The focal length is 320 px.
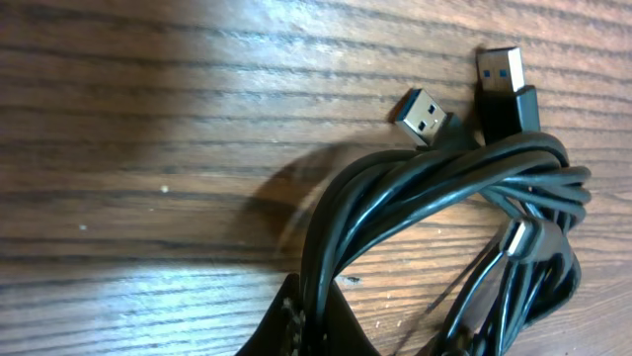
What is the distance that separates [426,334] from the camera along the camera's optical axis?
0.511 feet

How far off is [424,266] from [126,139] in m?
0.115

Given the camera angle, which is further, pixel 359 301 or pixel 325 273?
pixel 359 301

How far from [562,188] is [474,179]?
50mm

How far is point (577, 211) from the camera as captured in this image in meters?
0.124

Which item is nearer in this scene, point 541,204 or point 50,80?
point 50,80

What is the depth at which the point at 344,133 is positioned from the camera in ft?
0.299

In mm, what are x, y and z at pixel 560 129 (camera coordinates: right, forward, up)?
(101, 132, 21)

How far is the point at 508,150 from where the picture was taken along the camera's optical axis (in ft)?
0.298

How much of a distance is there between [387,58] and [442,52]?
19 mm

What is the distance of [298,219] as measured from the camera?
3.82 inches

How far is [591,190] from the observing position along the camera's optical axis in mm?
164

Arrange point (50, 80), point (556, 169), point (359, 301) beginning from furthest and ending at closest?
point (359, 301), point (556, 169), point (50, 80)

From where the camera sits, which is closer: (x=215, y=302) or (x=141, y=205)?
(x=141, y=205)

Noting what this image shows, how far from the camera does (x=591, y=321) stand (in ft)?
0.834

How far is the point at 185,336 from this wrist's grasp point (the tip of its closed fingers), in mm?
42

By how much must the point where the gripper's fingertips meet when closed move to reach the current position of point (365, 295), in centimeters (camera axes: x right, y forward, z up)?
(2.0, 2.9, -1.1)

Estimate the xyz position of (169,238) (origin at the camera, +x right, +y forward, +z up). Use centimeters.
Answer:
(-3.8, 8.3, -1.6)

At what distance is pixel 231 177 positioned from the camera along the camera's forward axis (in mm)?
83

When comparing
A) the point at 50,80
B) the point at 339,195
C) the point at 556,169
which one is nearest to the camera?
the point at 50,80

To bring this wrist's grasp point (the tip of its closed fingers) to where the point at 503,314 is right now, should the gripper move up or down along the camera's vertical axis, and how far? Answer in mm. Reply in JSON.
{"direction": "down", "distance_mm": 30}

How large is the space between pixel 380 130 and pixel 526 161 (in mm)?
42

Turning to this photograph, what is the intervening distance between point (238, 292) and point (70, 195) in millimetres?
52

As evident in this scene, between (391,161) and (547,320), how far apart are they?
21.2 centimetres

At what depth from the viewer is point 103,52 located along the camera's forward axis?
0.203 ft

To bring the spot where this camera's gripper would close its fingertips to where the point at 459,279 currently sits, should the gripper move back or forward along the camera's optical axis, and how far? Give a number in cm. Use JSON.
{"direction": "forward", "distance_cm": 5.3}

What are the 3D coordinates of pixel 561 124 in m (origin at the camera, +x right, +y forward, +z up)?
(0.100, 0.130, 0.022)
